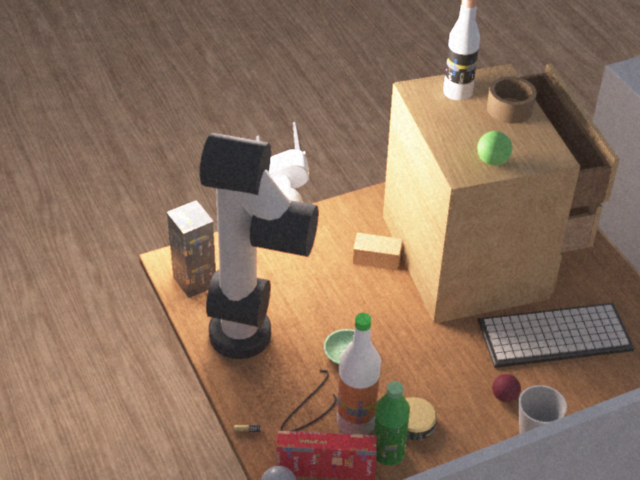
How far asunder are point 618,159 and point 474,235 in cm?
32.0

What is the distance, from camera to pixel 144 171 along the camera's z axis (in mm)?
4236

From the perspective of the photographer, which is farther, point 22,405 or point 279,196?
point 22,405

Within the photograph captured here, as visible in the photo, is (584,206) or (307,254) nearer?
(307,254)

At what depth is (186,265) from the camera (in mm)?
2491

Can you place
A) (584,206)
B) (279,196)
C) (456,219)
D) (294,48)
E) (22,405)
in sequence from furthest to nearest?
(294,48), (22,405), (584,206), (456,219), (279,196)

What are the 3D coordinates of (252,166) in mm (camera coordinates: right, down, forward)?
(-120, -131, 2118)

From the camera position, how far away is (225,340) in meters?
2.433

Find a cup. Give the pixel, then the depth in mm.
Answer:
[540,407], 2323 mm

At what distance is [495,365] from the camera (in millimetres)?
2433

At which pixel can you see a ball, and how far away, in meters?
(506,388), 2.340 meters

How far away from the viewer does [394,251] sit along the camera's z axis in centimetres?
260.9

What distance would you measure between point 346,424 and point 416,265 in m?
0.439

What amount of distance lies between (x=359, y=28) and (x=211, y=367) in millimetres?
2750

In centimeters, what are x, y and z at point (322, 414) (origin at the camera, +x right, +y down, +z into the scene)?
(0.5, 34.4, 234.2)

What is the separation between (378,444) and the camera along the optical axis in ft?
7.325

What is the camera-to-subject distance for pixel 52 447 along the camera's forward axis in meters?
3.378

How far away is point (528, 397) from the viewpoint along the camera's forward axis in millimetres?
2301

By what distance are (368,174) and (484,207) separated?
6.377 ft
